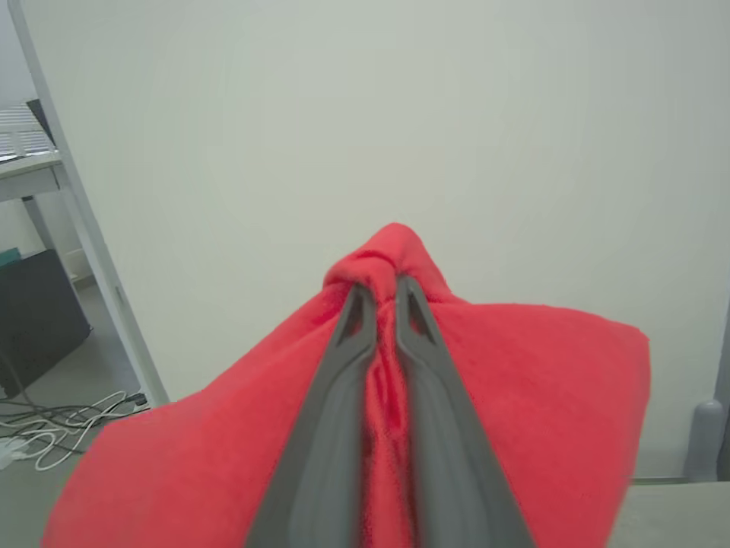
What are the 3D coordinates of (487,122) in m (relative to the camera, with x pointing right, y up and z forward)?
(0.156, 0.193, 0.459)

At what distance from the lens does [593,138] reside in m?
0.43

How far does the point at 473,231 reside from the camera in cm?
51.2

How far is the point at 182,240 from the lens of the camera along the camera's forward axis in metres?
0.64

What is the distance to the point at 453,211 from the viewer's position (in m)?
0.51

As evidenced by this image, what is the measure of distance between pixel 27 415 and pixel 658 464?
1787mm

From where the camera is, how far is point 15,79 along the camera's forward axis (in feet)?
2.96

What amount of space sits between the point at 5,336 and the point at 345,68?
5.712ft

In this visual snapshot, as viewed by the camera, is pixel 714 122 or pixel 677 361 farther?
pixel 677 361

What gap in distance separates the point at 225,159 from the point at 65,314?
5.528 ft

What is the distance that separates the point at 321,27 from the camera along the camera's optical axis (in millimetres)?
470

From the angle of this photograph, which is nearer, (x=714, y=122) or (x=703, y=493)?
(x=703, y=493)

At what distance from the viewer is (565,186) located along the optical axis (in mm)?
460

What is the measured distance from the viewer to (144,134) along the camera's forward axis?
586mm

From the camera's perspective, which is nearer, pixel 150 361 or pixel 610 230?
pixel 610 230

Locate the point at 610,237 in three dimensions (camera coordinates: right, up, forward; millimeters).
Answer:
(328, 49, 467)

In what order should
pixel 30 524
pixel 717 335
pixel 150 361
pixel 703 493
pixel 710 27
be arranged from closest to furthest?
pixel 703 493 → pixel 710 27 → pixel 717 335 → pixel 150 361 → pixel 30 524

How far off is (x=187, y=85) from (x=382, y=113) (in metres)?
0.29

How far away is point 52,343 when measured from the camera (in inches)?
65.99

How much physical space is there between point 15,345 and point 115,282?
1.23 meters

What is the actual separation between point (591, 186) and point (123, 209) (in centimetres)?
72.0

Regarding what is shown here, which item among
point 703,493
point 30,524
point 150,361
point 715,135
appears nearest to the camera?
point 703,493

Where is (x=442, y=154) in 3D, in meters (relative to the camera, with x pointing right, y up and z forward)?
(0.105, 0.159, 0.486)
